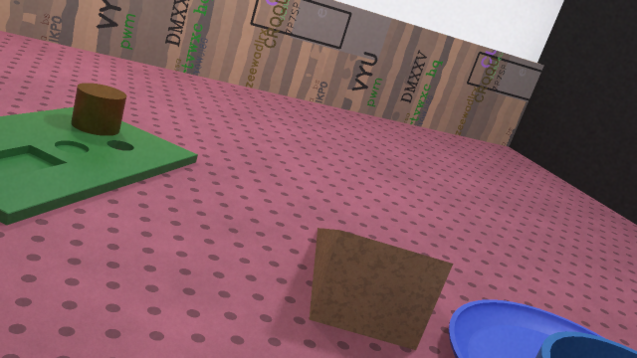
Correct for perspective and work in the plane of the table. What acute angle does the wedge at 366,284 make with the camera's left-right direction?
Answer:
88 deg.
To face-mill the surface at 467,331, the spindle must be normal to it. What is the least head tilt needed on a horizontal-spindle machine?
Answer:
67 deg.
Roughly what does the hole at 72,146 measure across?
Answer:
1 inch.
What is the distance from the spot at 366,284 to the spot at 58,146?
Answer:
11 inches.
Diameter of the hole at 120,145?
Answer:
1 inch.
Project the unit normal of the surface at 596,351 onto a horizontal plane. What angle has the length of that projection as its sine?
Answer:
90 deg.
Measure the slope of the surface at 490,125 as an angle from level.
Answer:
90 deg.
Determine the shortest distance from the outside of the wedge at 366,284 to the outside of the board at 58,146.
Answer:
5 inches.
